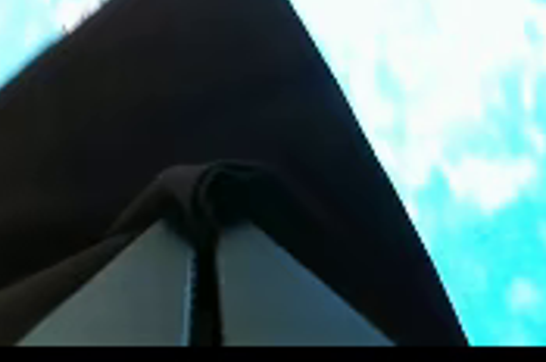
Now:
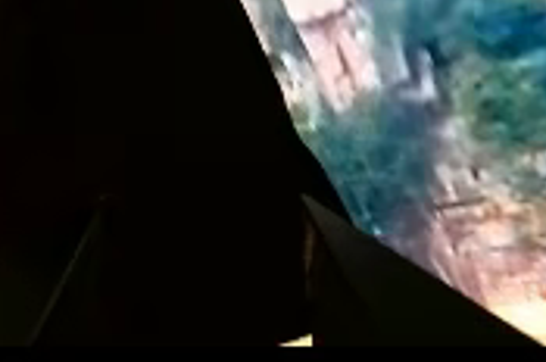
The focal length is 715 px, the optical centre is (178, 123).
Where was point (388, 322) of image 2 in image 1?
on the gripper
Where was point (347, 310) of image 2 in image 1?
on the gripper
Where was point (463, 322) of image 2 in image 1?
on the gripper
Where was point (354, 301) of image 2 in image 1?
on the gripper
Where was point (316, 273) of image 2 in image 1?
on the gripper
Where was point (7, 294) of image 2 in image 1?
on the gripper
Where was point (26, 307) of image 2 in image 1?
on the gripper
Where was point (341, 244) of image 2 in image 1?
on the gripper
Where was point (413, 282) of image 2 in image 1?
on the gripper
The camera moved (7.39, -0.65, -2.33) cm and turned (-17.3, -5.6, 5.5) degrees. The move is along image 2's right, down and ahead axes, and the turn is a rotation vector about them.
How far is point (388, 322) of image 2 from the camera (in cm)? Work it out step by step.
In image 1: it moves with the camera, so can't triangulate
Depth ≈ 11.1 cm
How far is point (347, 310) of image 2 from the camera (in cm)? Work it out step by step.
In image 1: it moves with the camera, so can't triangulate
Depth ≈ 13.1 cm
